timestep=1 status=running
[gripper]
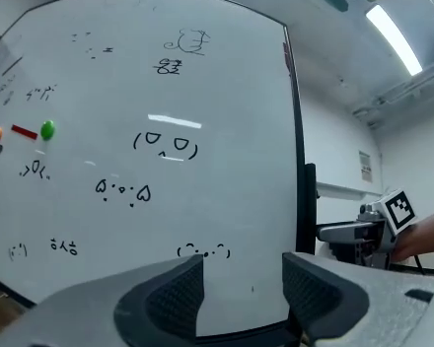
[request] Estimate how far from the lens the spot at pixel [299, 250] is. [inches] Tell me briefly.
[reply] I'd estimate 9.0 inches.
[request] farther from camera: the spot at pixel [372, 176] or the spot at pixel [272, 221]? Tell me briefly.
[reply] I think the spot at pixel [372, 176].
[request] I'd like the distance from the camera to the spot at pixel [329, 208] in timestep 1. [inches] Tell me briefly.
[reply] I'd say 65.9 inches.
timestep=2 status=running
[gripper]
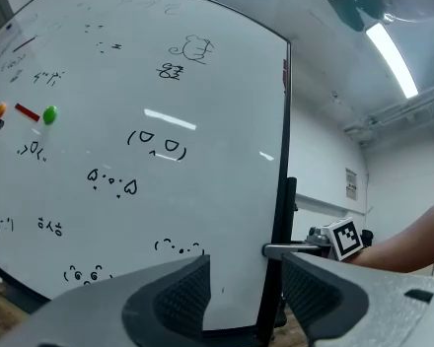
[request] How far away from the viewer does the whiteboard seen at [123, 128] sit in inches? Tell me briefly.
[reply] The camera is 6.7 inches from the whiteboard seen at [123, 128].
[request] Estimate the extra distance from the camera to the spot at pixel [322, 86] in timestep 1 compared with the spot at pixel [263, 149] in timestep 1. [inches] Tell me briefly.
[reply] By about 63.6 inches.
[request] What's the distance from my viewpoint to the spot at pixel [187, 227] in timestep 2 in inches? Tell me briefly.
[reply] Its depth is about 6.4 inches.
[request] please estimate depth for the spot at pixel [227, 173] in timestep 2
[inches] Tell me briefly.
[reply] Looks like 7.3 inches.
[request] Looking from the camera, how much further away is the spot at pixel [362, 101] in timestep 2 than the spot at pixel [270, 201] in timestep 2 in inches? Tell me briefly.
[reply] 60.8 inches behind.
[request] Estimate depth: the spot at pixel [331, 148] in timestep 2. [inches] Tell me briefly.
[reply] I'd say 81.4 inches.
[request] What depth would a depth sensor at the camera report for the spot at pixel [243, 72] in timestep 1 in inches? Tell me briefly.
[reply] The spot at pixel [243, 72] in timestep 1 sits about 11.8 inches away.
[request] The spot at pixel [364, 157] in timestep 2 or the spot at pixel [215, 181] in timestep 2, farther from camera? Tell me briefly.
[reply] The spot at pixel [364, 157] in timestep 2 sits farther back.
